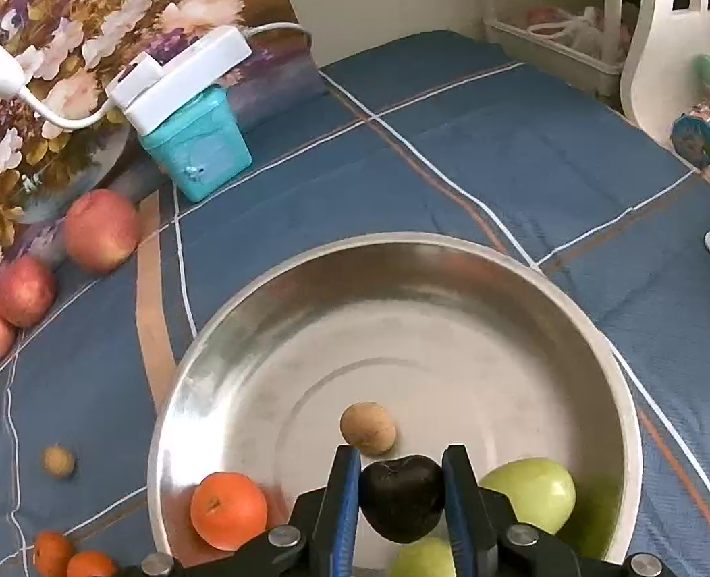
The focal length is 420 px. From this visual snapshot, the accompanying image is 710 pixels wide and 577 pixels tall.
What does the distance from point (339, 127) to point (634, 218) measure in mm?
274

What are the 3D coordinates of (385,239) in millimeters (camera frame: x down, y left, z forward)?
(-28, -17, 236)

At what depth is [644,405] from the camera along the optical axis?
170mm

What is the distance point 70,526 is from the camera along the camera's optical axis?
21.8 cm

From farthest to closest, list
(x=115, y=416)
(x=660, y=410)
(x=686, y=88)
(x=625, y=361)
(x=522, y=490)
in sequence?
1. (x=686, y=88)
2. (x=115, y=416)
3. (x=625, y=361)
4. (x=660, y=410)
5. (x=522, y=490)

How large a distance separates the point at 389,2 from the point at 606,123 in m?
0.333

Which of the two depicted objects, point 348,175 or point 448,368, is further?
point 348,175

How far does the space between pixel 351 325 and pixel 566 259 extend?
13.9 cm

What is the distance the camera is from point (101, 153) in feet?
1.234

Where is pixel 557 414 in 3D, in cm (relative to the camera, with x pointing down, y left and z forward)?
(6.0, -9.9, 17.9)

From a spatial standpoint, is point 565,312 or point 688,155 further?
point 688,155

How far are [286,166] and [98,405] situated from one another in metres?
0.257

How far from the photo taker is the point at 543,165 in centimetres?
28.8

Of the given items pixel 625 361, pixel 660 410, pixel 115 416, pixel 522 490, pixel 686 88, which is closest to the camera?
pixel 522 490

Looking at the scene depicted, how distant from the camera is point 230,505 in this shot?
0.172 metres

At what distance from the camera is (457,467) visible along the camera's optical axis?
10.3cm

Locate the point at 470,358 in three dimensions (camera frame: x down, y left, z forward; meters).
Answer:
(0.037, -0.062, 0.214)

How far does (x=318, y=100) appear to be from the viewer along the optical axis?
0.434 meters

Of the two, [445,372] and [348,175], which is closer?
[445,372]

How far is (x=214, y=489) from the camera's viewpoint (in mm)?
179

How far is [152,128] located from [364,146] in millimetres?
188

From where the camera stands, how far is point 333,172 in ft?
1.111

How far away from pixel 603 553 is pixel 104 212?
431 mm
